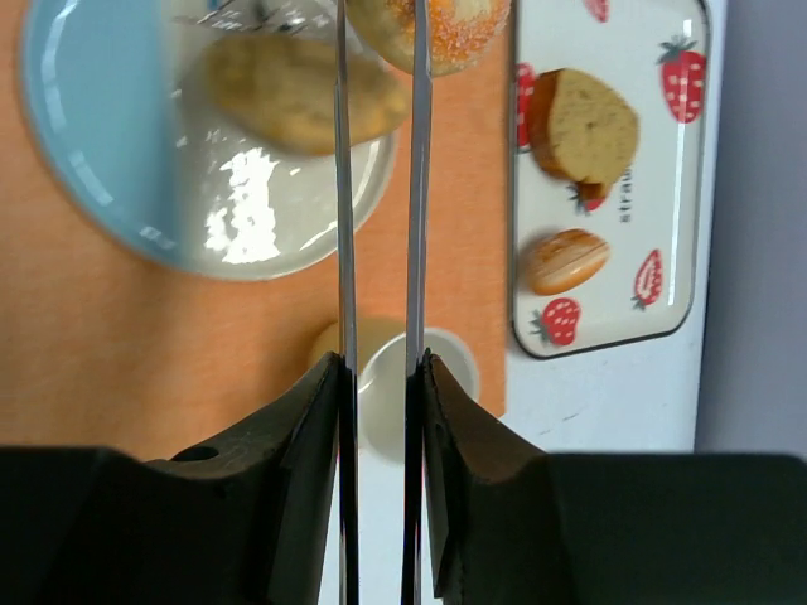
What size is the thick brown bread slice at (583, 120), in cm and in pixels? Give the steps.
True size ≈ 9.3 cm
Endpoints: (549, 172), (607, 85)
Size in pixels = √((607 − 549)² + (172 − 85)²) = 105 px
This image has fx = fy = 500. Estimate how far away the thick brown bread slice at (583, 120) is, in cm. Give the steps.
Depth = focal length × true size / size in pixels = 500 × 9.3 / 105 = 44.3 cm
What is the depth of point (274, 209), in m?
0.32
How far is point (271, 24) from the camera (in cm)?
29.8
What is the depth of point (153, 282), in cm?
29.0
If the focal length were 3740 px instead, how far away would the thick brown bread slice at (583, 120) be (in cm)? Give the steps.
Depth = focal length × true size / size in pixels = 3740 × 9.3 / 105 = 331.3 cm
